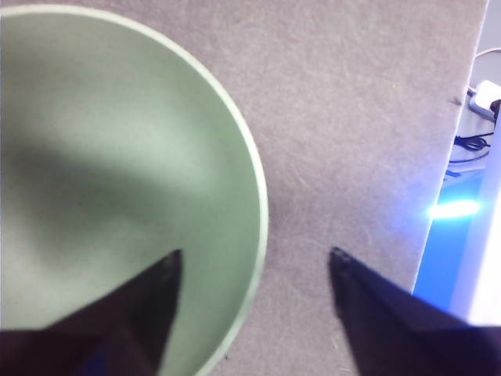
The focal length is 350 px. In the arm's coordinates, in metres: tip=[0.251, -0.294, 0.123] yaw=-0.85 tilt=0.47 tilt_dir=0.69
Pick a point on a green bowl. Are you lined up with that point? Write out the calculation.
Green bowl: at (131, 164)
Going straight down, the gripper lands at: (256, 252)
Error right in the image ≈ -0.074 m
Error up in the image ≈ 0.054 m
Image right, in the arm's axes = (cos(yaw), sin(yaw)) = (cos(-0.85), sin(-0.85)) = (0.660, -0.751)
Image up, in the arm's axes = (-sin(yaw), cos(yaw)) = (0.751, 0.660)
Move = error right * image right + error up * image up = -0.074 * (0.660, -0.751) + 0.054 * (0.751, 0.660) = (-0.008, 0.091) m
New position = tip + move = (0.251, -0.294) + (-0.008, 0.091) = (0.243, -0.203) m
Length of the move = sqrt((-0.008)^2 + 0.091^2) = 0.091 m
Lined up (within 0.02 m)? 0.091 >= 0.02, so no
